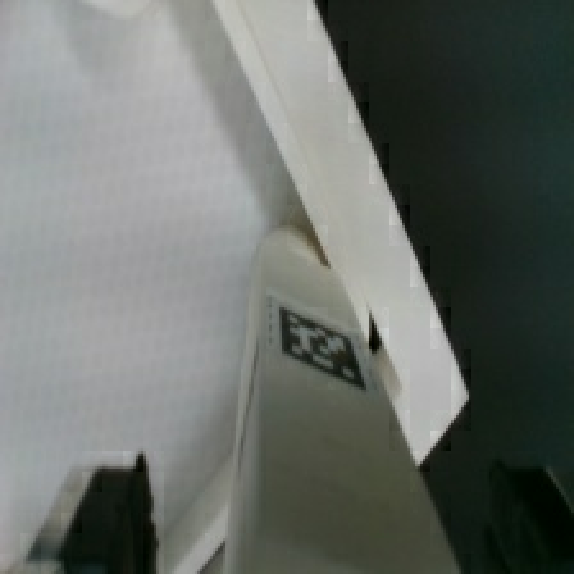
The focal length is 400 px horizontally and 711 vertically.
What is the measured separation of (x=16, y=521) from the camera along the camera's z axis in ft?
0.607

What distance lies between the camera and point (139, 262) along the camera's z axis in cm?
17.2

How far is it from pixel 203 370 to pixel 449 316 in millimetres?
113

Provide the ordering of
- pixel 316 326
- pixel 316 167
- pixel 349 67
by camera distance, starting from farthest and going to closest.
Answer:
pixel 349 67
pixel 316 167
pixel 316 326

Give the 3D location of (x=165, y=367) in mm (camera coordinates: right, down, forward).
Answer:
(-56, 21, 179)

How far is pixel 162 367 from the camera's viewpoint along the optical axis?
0.179 meters

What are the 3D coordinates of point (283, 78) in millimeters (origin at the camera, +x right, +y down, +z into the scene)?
(-3, -39, 138)

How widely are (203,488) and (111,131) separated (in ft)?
0.318

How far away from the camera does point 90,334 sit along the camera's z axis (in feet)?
0.573

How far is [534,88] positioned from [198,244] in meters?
0.148

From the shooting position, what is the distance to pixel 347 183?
0.145 m

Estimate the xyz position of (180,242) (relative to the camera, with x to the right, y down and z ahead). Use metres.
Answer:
(-0.047, -0.010, 0.171)

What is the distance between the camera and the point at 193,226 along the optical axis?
6.72 inches

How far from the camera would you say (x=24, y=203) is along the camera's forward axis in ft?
0.539

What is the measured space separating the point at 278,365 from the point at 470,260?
127 mm

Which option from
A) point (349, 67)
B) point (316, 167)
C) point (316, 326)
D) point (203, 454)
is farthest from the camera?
point (203, 454)

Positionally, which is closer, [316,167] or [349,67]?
[316,167]

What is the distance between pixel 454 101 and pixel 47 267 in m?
0.175

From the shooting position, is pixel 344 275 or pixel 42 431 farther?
pixel 42 431

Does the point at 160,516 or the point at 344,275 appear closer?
the point at 344,275

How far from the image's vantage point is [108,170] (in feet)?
0.541

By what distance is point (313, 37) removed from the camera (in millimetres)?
136

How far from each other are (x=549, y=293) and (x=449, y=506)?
74 millimetres
